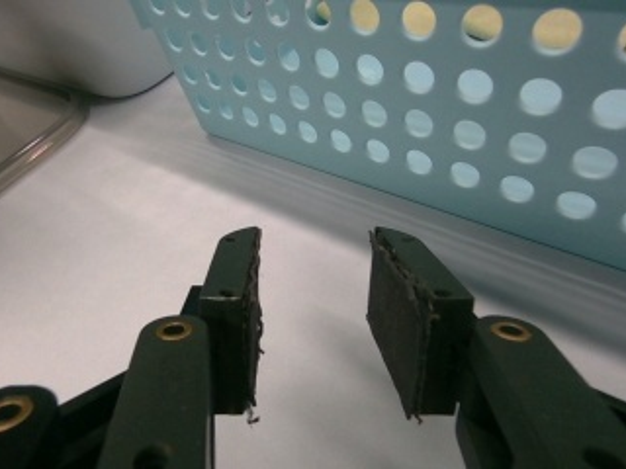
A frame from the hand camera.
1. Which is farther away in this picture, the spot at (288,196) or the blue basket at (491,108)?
The spot at (288,196) is farther.
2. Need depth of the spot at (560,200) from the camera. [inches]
Around 5 inches.
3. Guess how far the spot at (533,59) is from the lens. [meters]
That's 0.10 meters.
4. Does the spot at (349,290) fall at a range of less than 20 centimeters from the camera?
yes
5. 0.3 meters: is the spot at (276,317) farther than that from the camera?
no
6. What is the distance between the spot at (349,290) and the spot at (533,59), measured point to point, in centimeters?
approx 8 centimeters
